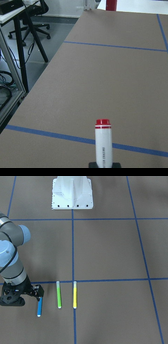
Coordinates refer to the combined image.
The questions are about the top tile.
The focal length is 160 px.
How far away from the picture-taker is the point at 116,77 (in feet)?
1.577

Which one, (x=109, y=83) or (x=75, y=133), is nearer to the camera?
(x=75, y=133)

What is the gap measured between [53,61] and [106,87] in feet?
0.696

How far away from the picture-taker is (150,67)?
1.686 ft

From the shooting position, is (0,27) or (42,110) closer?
(42,110)

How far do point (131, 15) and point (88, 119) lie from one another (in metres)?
0.695

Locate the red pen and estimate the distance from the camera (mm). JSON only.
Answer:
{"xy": [103, 145], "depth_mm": 151}

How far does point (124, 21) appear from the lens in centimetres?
79.7

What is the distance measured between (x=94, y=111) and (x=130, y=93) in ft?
0.372

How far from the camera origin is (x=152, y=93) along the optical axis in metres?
0.428

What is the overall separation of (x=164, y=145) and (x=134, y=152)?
0.065m

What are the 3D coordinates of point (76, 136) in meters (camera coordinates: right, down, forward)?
(-0.017, 0.111, 0.345)

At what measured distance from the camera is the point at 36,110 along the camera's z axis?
0.403 m

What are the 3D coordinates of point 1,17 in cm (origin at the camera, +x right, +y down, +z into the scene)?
(-59.6, -48.3, 120.9)

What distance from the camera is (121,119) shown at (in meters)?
0.370

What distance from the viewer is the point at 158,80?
46.5 centimetres

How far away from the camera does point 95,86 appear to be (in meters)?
0.456
